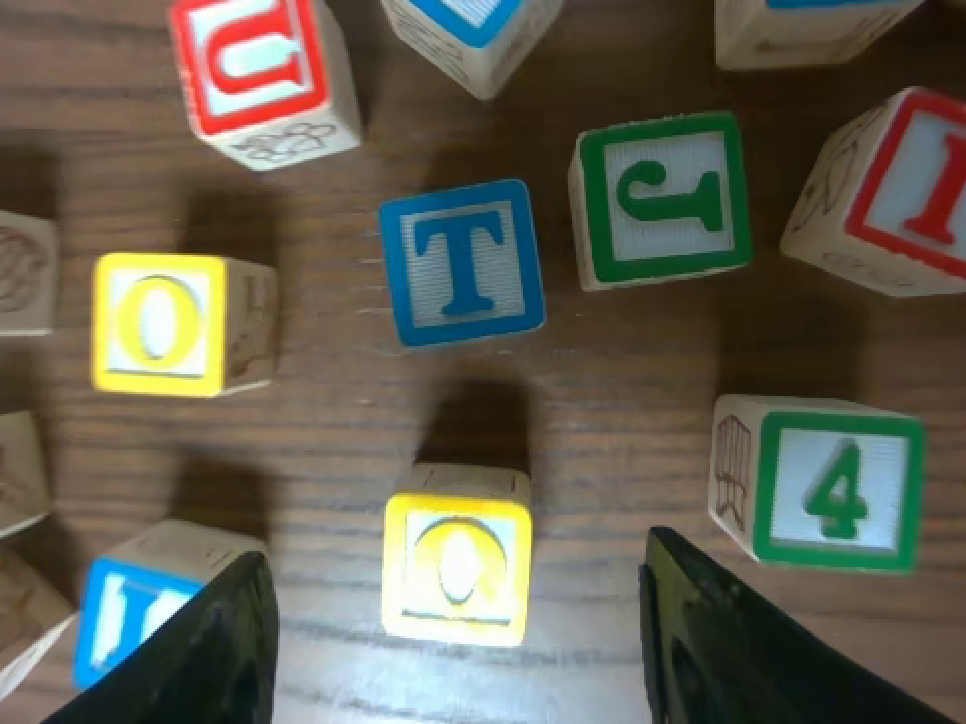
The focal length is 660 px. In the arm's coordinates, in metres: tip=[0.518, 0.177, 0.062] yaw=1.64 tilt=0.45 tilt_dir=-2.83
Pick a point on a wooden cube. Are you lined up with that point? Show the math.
Wooden cube: at (457, 513)
Spot straight below the gripper: (461, 532)
Gap right in the image ≈ -0.001 m
Gap up in the image ≈ 0.004 m
Image right, in the arm's axes = (cos(yaw), sin(yaw)) = (cos(1.64), sin(1.64)) = (-0.069, 0.998)
Image up, in the arm's axes = (-sin(yaw), cos(yaw)) = (-0.998, -0.069)
Move = gap right * image right + gap up * image up = -0.001 * (-0.069, 0.998) + 0.004 * (-0.998, -0.069) = (-0.004, -0.001) m
Target = tip + move = (0.518, 0.177) + (-0.004, -0.001) = (0.514, 0.176) m
Length of the move = sqrt((-0.004)^2 + (-0.001)^2) = 0.004 m
Lined up (within 0.02 m)? 0.004 < 0.02, so yes
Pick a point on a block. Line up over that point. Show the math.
Block: at (932, 177)
Spot straight below the gripper: (461, 532)
Gap right in the image ≈ 0.087 m
Gap up in the image ≈ 0.070 m
Image right, in the arm's axes = (cos(yaw), sin(yaw)) = (cos(1.64), sin(1.64)) = (-0.069, 0.998)
Image up, in the arm's axes = (-sin(yaw), cos(yaw)) = (-0.998, -0.069)
Move = gap right * image right + gap up * image up = 0.087 * (-0.069, 0.998) + 0.070 * (-0.998, -0.069) = (-0.076, 0.082) m
Target = tip + move = (0.518, 0.177) + (-0.076, 0.082) = (0.442, 0.259) m
Length of the move = sqrt((-0.076)^2 + 0.082^2) = 0.112 m
Lined up to begin with (within 0.02 m)? 0.112 >= 0.02, so no
